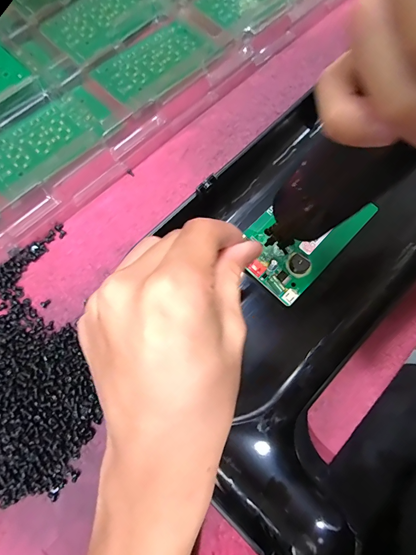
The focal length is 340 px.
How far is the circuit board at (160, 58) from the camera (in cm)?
28.4
